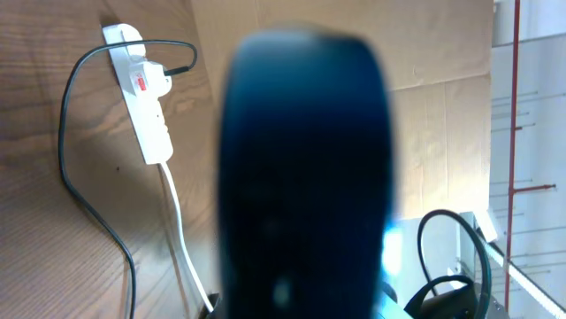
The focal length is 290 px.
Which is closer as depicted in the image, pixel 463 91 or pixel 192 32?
pixel 192 32

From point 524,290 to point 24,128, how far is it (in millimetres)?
5112

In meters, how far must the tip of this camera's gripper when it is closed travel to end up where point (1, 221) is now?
0.270

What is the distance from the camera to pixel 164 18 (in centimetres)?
61.1

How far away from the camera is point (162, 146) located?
463 millimetres

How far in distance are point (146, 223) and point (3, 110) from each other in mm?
233

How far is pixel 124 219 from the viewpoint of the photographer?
0.383 metres

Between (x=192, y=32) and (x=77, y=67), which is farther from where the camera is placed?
(x=192, y=32)

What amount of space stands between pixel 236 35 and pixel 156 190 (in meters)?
0.528

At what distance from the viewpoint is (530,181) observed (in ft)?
11.432

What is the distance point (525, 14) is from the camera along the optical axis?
10.026 ft

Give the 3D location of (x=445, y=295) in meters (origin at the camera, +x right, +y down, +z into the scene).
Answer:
(0.132, 0.112, 0.235)

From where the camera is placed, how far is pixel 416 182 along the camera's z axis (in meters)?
0.903

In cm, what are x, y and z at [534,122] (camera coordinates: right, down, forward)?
(290.9, -43.1, 331.4)

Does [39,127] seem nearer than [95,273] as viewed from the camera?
Yes

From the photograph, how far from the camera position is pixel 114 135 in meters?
0.390

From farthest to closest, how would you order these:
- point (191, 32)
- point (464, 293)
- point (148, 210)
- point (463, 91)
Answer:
point (463, 91)
point (191, 32)
point (148, 210)
point (464, 293)

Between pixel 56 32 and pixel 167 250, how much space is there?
0.340 metres

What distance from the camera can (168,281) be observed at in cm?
46.7

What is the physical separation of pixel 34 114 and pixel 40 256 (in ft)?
0.442

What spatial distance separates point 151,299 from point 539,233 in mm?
4732

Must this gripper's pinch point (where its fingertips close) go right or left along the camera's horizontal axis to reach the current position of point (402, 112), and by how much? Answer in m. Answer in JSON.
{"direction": "right", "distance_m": 0.350}

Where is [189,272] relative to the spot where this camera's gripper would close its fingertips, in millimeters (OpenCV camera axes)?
(-182, 181, 451)

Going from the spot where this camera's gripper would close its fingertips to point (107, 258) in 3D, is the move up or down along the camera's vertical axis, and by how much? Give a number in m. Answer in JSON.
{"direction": "down", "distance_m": 0.085}

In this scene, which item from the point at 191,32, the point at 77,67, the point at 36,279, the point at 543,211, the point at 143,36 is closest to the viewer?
the point at 36,279

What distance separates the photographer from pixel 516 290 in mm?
3745

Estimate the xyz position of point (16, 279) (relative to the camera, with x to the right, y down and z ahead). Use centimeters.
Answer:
(-22.5, 10.0, 23.8)
